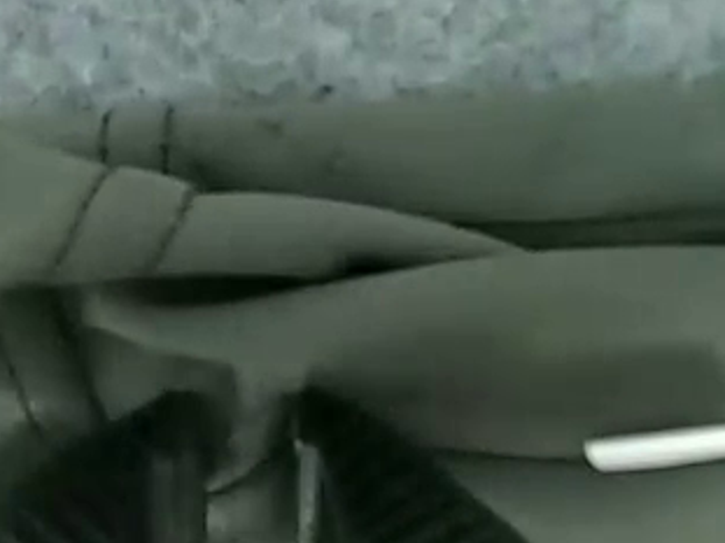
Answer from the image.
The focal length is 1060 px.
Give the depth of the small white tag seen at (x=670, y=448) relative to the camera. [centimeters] 13.1cm.
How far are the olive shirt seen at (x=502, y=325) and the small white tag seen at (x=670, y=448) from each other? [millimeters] 27mm.
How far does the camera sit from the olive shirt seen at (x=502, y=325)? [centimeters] 12.1cm.
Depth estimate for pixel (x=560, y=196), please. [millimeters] 117mm.
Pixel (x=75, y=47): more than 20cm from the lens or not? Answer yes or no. No.
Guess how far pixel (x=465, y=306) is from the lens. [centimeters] 11.9cm.
